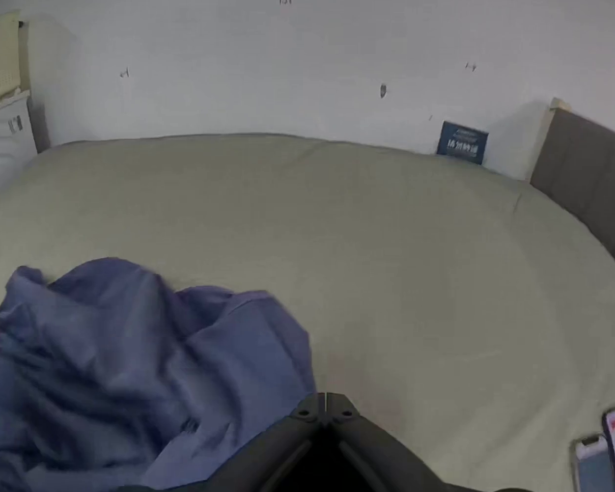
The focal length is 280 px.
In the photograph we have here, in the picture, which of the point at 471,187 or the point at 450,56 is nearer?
the point at 471,187

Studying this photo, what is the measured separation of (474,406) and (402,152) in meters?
0.764

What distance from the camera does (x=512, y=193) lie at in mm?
615

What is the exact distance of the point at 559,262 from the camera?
36.6 cm

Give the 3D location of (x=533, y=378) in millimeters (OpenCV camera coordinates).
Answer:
(241, 137, 207)

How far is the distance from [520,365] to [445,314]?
0.350ft

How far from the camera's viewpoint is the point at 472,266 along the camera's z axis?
1.162ft

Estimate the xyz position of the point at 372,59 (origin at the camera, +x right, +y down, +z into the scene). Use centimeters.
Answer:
(18.8, -58.4, 73.5)

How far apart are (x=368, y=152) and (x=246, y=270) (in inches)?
23.15

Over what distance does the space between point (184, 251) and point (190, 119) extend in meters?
0.776

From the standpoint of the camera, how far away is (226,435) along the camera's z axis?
0.476ft

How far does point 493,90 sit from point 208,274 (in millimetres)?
991

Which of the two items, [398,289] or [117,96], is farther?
[117,96]

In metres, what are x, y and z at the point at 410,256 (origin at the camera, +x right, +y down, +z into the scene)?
(0.142, 0.013, 0.366)

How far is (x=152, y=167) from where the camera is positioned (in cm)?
61.9

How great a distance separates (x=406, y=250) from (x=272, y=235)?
0.623 feet

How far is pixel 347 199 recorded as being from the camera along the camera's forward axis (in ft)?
1.636

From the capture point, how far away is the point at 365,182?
568 millimetres

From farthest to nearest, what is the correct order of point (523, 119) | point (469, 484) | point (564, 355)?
point (523, 119) > point (564, 355) > point (469, 484)

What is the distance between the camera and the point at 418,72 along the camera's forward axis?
73.0 cm

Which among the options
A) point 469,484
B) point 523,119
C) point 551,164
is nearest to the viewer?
point 469,484

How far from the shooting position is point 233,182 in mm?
537
